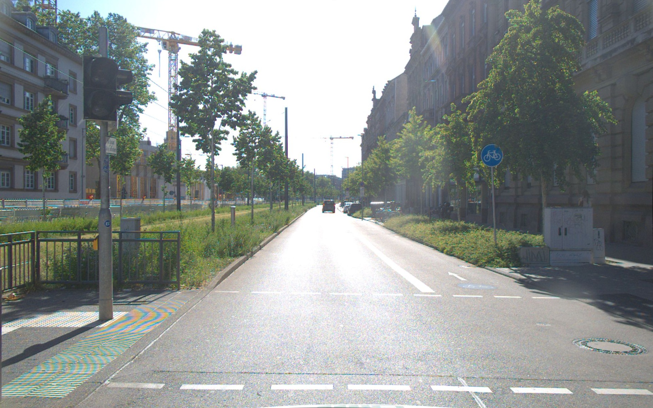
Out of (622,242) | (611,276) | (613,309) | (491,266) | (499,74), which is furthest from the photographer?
(622,242)

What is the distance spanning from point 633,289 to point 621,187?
10.9 metres

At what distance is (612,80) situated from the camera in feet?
65.2

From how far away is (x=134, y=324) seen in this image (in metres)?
6.73

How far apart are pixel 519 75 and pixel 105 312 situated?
14333 mm

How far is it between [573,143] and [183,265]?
33.8 ft

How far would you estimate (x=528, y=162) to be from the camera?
14.8 meters

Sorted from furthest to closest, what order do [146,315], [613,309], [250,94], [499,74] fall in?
1. [250,94]
2. [499,74]
3. [613,309]
4. [146,315]

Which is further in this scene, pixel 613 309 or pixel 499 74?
pixel 499 74

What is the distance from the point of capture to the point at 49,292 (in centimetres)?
910

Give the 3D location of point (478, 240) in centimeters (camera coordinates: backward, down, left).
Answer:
(-1673, 114, -446)

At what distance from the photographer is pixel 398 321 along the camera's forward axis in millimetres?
7222

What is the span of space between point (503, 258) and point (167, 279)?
878 centimetres

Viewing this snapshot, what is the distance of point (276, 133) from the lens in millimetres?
26079

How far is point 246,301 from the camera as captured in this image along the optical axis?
8.54 m

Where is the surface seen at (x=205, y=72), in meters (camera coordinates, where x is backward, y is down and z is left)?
(-15.64, -3.47, 3.60)

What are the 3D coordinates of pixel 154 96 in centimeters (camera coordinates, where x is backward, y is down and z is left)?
(-6884, -1249, 2222)

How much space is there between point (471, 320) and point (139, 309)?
453 cm

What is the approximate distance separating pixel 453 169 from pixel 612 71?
8140 mm

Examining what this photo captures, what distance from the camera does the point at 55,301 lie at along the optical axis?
8274mm

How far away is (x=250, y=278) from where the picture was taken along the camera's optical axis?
10994mm

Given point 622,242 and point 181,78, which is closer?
point 181,78

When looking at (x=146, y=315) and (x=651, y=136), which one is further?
(x=651, y=136)
